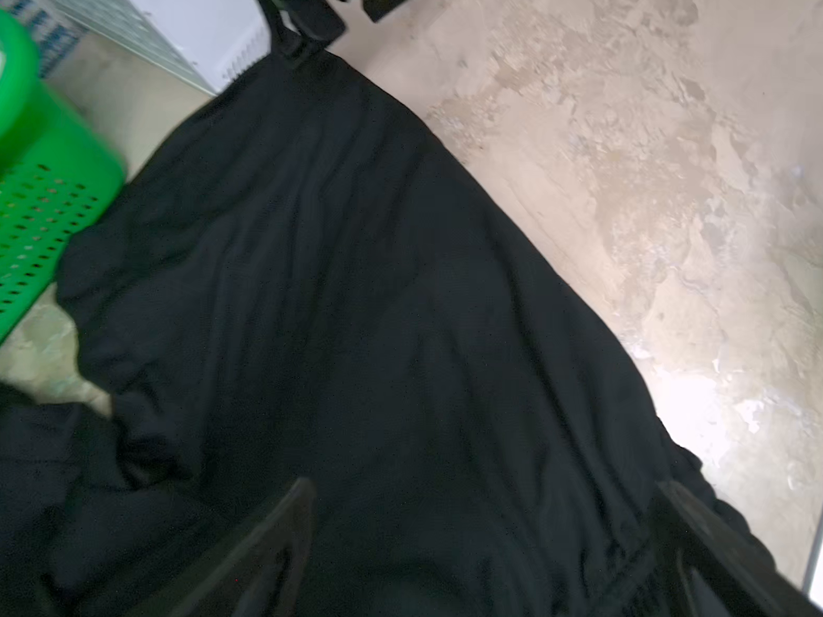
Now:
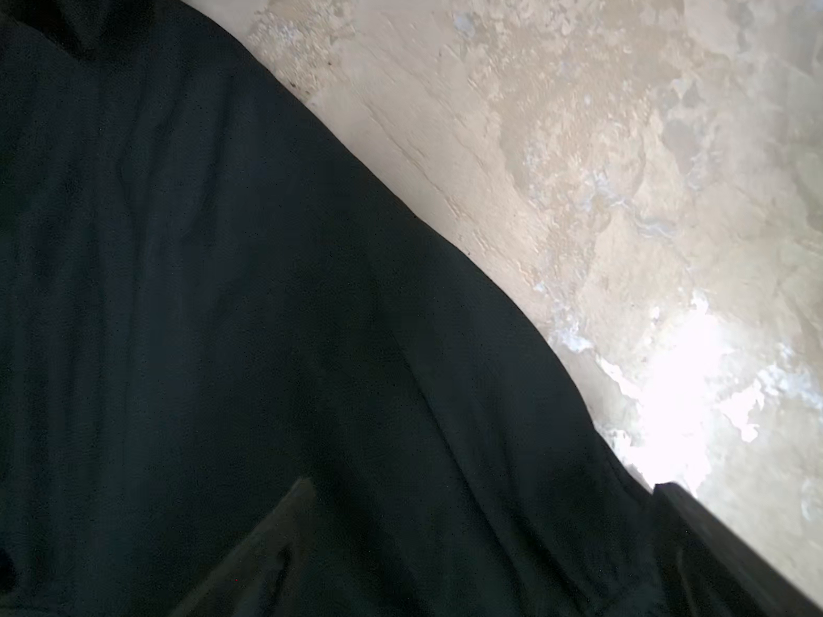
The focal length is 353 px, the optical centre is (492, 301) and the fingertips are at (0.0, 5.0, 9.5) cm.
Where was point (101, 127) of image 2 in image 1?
[316, 158]
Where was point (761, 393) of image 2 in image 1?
[762, 401]
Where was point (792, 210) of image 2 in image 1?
[781, 288]
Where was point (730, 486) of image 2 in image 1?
[741, 462]
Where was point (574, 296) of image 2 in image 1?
[640, 322]
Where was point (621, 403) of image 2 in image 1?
[668, 395]
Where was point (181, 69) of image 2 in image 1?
[383, 133]
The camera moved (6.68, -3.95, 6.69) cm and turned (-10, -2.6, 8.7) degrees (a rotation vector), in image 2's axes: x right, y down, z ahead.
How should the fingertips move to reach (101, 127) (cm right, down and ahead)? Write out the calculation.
Same point in image 1: (316, 158)
Lens distortion: small
Corrected for the turn = (316, 158) rotated by (10, 2.6, -8.7) degrees = (296, 115)
Parallax in x = 296 - 101 = 195 px
Pixels from centre = 296 - 492 = -196 px
Depth = (focal length × move right - pixels from centre × move ahead) / parallax = (353 × 6.68 - (-196) × 6.69) / 195 = (2358.04 - (-1311.24)) / 195 = 3669.28 / 195 = 18.8 cm
Right of the camera ≈ -21.0 cm
Down from the camera ≈ -8.7 cm
From the fingertips = (right, down, depth) - fingertips = (-21.0, -8.7, 18.8) - (0.0, 5.0, 9.5) = (-21.0, -13.7, 9.3) cm
Between the fingers? no
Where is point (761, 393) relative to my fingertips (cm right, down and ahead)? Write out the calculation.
Same point in image 1: (762, 401)
Lens distortion: small
Corrected for the turn = (762, 401) rotated by (10, 2.6, -8.7) degrees = (789, 296)
Parallax in y = 296 - 393 = -97 px
Pixels from centre = 296 - 301 = -5 px
Depth = (focal length × move down - pixels from centre × move ahead) / parallax = (353 × (-3.95) - (-5) × 6.69) / (-97) = (-1394.35 - (-33.45)) / (-97) = -1360.9 / (-97) = 14.0 cm
Right of the camera ≈ 10.7 cm
Down from the camera ≈ 3.4 cm
From the fingertips = (right, down, depth) - fingertips = (10.7, 3.4, 14.0) - (0.0, 5.0, 9.5) = (10.7, -1.6, 4.5) cm
Between the fingers? no
